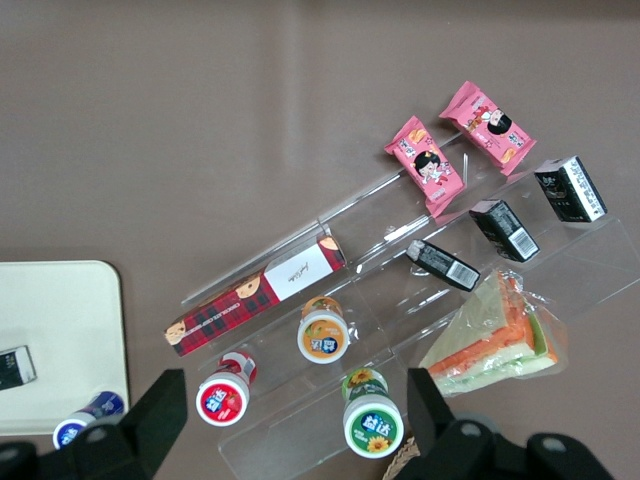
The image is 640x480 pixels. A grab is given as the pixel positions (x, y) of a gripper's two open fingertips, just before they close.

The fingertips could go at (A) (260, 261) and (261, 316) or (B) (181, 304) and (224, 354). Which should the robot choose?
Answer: A

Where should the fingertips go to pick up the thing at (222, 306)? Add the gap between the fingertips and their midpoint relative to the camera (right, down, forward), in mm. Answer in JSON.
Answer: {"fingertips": [[244, 269], [270, 312]], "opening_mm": 65, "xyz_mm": [-85, 64, 492]}

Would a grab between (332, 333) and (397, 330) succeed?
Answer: No

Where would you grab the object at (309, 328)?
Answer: [[290, 329], [356, 329]]

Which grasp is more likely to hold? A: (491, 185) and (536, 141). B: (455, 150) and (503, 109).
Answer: B

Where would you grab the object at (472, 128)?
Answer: [[460, 155], [504, 109]]

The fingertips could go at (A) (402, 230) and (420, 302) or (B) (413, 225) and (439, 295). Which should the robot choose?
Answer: B

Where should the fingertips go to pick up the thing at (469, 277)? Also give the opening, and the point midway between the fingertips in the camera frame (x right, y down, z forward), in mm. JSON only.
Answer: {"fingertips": [[428, 281], [450, 244]], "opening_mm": 51, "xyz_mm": [136, 27, 456]}

